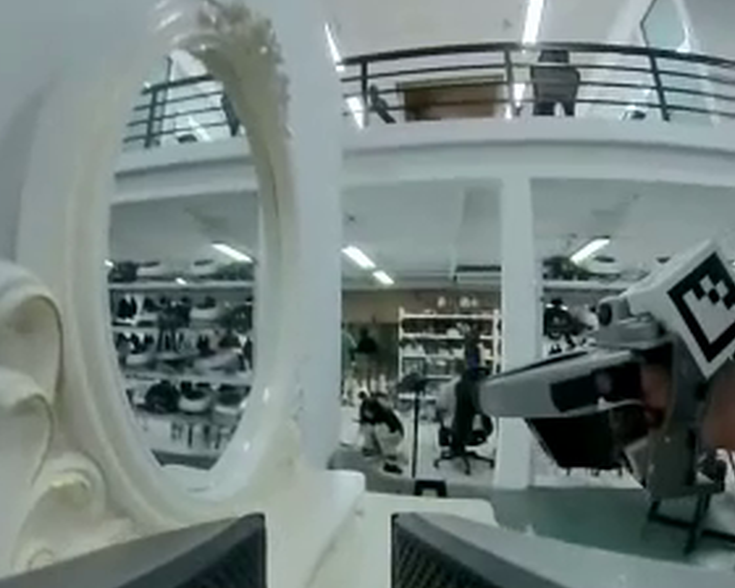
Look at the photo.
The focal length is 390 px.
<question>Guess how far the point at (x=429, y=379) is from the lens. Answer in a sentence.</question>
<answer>The point at (x=429, y=379) appears at a camera distance of 422 cm.</answer>
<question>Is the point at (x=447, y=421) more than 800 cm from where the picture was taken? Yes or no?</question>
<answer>No.</answer>
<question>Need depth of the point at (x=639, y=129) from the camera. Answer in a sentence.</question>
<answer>Along the camera's viewing axis, the point at (x=639, y=129) is 291 cm out.</answer>
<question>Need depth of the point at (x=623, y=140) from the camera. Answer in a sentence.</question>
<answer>The distance between the lens and the point at (x=623, y=140) is 291 cm.</answer>
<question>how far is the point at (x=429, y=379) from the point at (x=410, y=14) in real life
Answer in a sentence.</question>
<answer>Measured point to point, the point at (x=410, y=14) and the point at (x=429, y=379) are 418 cm apart.</answer>
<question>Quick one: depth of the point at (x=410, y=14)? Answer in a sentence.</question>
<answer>Looking through the camera, the point at (x=410, y=14) is about 415 cm away.</answer>
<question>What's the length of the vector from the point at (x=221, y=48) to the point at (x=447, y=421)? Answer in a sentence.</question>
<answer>The vector from the point at (x=221, y=48) to the point at (x=447, y=421) has a length of 418 cm.</answer>
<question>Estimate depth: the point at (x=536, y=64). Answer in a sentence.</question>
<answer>The distance from the camera to the point at (x=536, y=64) is 330 cm.</answer>
